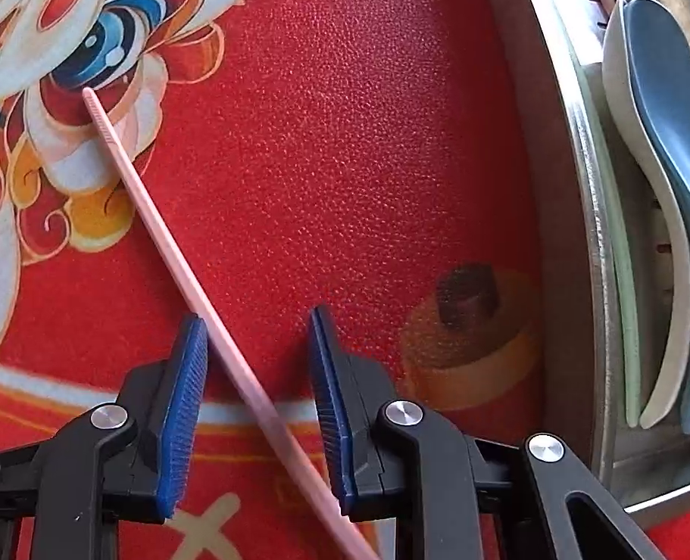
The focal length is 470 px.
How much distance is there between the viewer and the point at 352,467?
0.075 m

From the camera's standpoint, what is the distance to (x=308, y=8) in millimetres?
149

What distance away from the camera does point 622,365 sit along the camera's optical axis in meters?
0.132

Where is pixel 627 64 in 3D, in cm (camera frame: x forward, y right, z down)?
(12.4, 9.9, -6.6)

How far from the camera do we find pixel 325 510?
121 millimetres

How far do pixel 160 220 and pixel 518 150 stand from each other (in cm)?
11.6

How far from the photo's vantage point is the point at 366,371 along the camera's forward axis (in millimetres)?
97

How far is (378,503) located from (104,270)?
10.5 cm

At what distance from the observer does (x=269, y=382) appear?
127 mm

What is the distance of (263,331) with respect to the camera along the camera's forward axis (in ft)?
0.425

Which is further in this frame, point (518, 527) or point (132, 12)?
point (132, 12)

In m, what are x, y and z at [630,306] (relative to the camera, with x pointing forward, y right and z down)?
(0.133, 0.095, 0.012)

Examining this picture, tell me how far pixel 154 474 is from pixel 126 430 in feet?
0.035

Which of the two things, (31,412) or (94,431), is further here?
(31,412)

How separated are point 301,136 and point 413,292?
0.058 metres

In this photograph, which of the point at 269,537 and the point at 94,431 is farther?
the point at 269,537

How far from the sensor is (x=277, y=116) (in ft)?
0.462
